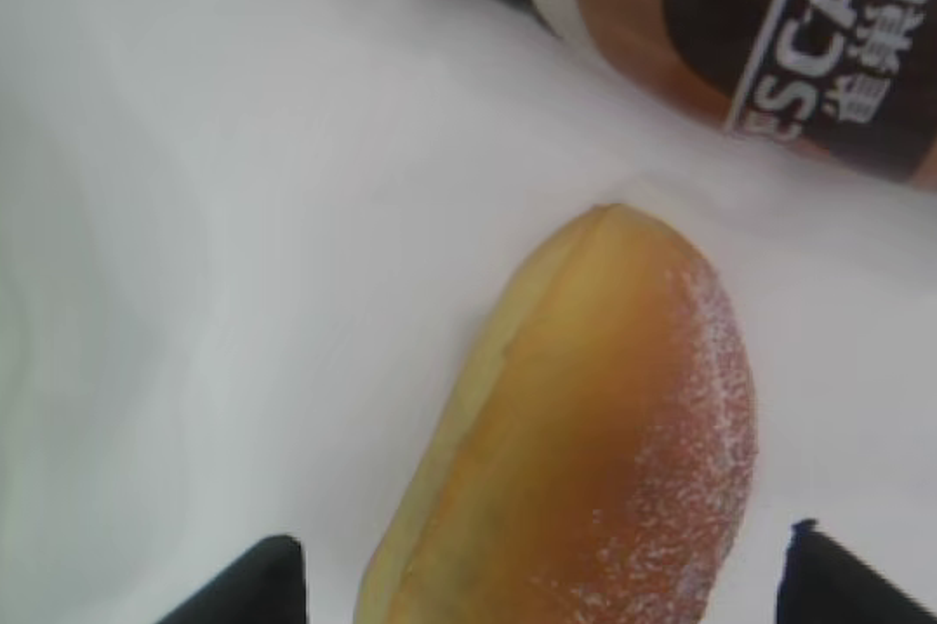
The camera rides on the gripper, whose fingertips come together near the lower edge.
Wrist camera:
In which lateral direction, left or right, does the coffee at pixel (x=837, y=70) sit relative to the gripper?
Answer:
Right
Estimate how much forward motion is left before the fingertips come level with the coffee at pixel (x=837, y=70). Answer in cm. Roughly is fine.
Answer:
4 cm
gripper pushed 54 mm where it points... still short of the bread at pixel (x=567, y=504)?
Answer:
Nope
